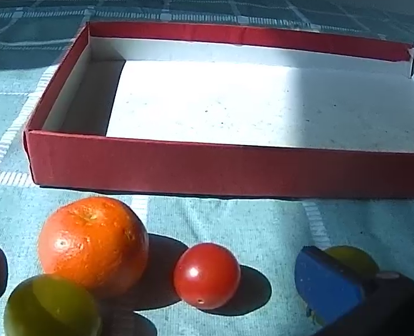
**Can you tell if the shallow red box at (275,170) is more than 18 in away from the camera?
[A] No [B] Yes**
A

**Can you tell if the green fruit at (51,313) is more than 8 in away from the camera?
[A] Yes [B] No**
B

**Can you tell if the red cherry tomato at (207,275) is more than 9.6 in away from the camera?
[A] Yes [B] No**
B

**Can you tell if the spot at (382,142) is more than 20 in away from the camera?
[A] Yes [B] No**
B

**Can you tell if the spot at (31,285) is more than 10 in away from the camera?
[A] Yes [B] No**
B

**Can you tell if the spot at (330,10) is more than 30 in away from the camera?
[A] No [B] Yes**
A

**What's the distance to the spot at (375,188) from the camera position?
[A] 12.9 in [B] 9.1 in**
B

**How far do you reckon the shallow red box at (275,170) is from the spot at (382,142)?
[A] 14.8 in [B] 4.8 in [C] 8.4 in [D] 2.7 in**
B

